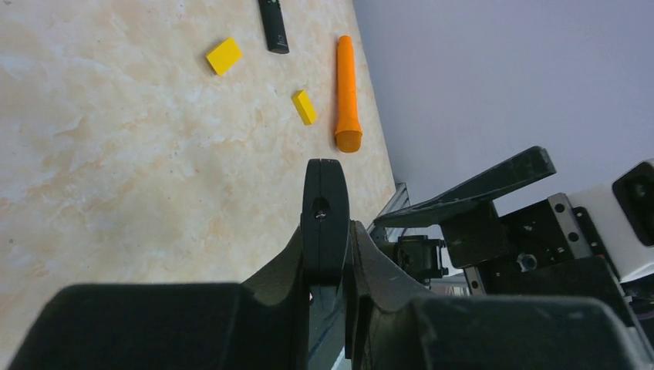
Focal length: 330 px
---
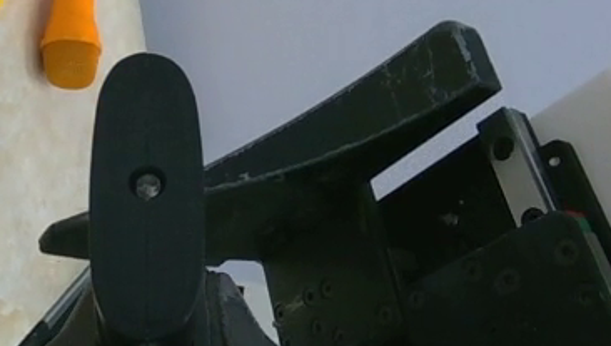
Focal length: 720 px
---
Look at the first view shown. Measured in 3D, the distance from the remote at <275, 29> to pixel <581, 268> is 446 mm.
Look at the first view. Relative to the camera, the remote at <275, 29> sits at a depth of 468 mm.
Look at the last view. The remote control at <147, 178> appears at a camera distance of 94 mm.
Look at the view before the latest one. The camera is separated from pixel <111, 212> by 273 mm.
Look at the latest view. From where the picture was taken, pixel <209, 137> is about 896 mm away.
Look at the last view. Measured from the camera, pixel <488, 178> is 198 mm away.
